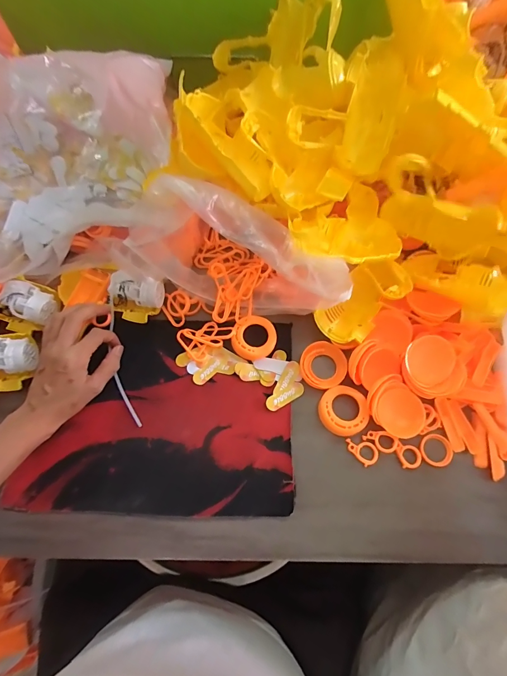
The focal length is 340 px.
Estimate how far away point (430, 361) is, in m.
0.38
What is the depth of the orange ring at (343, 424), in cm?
39.4
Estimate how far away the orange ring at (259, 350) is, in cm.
42.7
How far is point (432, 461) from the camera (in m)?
0.38
